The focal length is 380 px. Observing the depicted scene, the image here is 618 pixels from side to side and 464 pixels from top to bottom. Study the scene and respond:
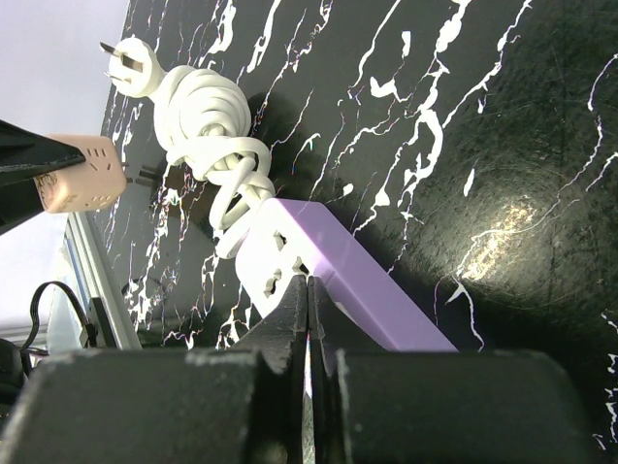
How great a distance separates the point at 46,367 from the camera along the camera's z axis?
0.034m

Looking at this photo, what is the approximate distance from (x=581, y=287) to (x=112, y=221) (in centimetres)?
45.7

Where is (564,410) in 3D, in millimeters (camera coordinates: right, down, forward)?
(21, 15, 31)

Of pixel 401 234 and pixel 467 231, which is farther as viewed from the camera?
pixel 401 234

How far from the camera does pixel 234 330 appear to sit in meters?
0.250

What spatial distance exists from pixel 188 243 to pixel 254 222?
0.143 m

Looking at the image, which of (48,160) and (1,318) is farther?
(1,318)

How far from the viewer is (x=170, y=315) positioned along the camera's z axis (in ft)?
1.056

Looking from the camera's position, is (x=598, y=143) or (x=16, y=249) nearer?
(x=598, y=143)

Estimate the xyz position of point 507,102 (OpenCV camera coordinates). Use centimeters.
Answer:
(7.0, -4.5, 13.2)

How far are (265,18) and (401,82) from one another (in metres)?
0.122

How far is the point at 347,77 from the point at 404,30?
1.32 inches

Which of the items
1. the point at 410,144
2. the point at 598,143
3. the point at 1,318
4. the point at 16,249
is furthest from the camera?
the point at 1,318

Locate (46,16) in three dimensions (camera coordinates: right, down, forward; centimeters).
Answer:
(-30.5, -24.9, 44.2)

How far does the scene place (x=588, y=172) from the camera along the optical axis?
0.114m

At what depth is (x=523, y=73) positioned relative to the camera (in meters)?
0.129

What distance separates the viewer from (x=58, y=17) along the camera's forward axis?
0.447 metres

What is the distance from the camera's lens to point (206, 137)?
0.210m

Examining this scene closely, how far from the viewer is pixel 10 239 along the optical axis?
584 millimetres

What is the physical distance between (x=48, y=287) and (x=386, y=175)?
0.687 meters

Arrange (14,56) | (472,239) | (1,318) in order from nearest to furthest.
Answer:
(472,239) → (14,56) → (1,318)

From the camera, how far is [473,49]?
14.2cm
